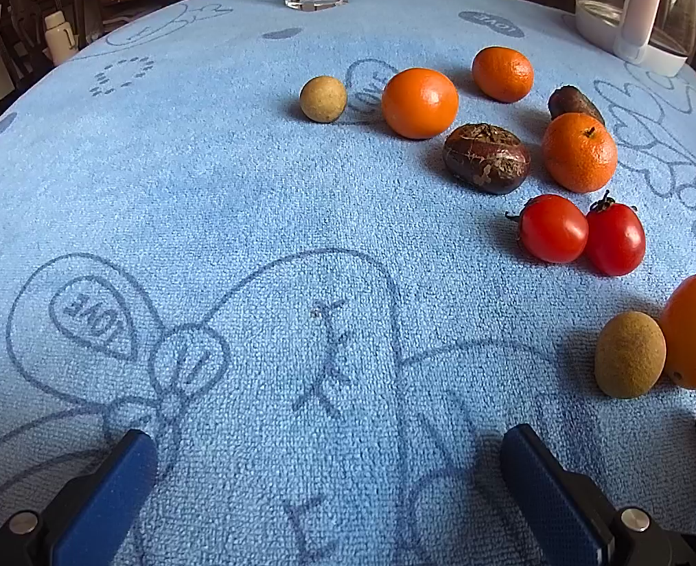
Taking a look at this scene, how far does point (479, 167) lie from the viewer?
167mm

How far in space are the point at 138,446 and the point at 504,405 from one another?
0.10 metres

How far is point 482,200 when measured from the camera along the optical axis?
174mm

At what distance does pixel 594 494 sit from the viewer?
0.07 m

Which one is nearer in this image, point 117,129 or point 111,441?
point 111,441

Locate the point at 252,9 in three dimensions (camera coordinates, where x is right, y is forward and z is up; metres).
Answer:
(-0.094, 0.363, 0.284)

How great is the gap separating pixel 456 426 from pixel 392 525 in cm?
3.3

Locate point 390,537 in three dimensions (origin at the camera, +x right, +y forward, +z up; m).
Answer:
(0.011, 0.091, -0.063)

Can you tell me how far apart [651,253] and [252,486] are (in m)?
0.19

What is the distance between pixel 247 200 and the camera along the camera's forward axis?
0.17m

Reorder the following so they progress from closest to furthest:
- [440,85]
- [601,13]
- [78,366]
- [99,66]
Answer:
[78,366], [440,85], [99,66], [601,13]

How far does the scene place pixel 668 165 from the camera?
0.678 feet

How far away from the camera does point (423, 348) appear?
0.13m

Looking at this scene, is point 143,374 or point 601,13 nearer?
point 143,374

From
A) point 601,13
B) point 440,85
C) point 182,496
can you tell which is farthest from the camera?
point 601,13

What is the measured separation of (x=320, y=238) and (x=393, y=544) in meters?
0.11

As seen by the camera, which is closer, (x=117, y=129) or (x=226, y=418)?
(x=226, y=418)

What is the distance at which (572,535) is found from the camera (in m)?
0.07

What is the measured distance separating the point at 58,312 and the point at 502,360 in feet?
0.52

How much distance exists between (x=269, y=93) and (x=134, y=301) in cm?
15.5

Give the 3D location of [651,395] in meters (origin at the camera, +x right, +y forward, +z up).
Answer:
(0.106, 0.115, -0.037)

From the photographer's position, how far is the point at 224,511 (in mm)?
94

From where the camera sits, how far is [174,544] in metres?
0.09
